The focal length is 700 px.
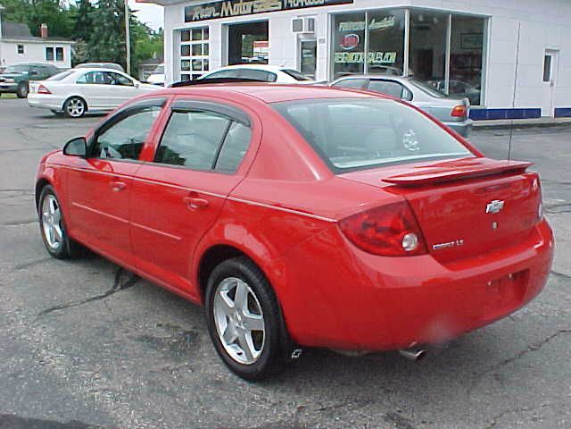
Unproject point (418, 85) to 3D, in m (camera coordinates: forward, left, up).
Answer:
(13.31, -2.55, 2.46)

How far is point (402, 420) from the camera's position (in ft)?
11.3

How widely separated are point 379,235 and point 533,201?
1.18 metres

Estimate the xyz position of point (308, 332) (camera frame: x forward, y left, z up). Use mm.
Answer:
(3426, -112, -576)

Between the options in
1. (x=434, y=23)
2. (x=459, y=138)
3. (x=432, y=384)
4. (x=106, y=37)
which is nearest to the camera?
(x=432, y=384)

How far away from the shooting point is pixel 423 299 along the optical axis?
10.5ft

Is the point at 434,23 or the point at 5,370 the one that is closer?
the point at 5,370

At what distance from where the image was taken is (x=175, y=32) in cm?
2712

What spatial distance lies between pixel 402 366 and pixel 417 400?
41 centimetres

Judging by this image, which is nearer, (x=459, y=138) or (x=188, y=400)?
(x=188, y=400)

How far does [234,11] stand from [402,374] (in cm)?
2149

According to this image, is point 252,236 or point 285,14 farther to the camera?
point 285,14

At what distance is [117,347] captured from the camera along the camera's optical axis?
14.1 ft

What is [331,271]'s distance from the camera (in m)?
3.27

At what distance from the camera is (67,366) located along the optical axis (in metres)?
4.00

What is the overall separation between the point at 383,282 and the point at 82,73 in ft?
64.1

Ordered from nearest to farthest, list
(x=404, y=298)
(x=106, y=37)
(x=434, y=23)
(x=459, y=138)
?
1. (x=404, y=298)
2. (x=459, y=138)
3. (x=434, y=23)
4. (x=106, y=37)

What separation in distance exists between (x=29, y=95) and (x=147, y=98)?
1736cm

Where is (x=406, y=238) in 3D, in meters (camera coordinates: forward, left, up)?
(3.25, -0.56, -0.11)

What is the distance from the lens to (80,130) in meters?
18.0

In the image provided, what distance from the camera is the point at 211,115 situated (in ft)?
14.1

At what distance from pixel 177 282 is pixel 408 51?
52.9 ft

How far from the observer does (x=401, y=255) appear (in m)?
3.24
